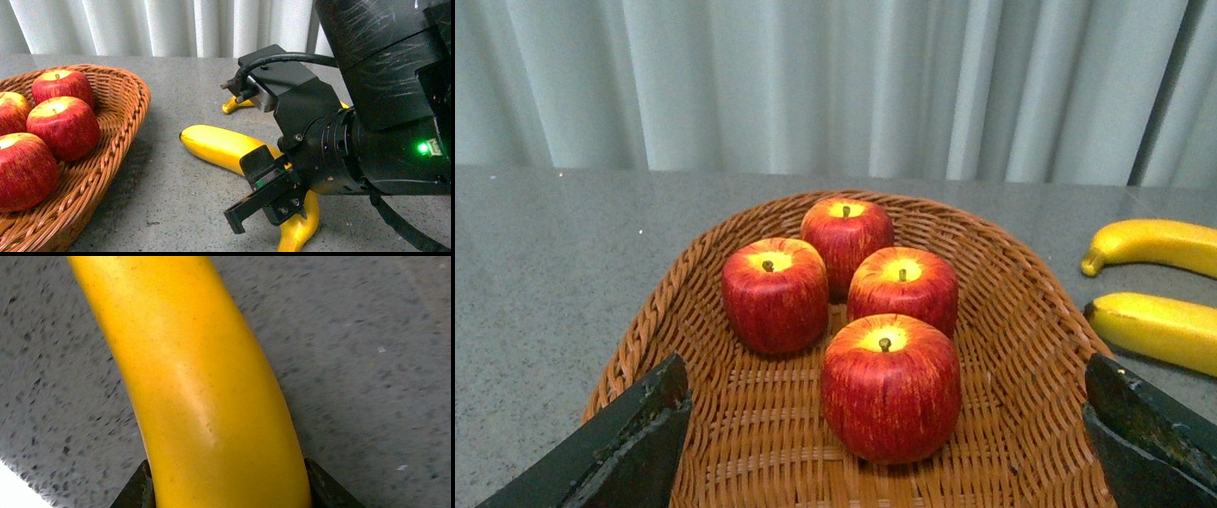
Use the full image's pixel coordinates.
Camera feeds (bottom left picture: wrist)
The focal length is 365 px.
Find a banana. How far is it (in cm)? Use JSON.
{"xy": [194, 400], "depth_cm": 7.5}
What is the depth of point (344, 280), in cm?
15.1
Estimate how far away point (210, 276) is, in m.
0.085
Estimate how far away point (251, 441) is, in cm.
7.4
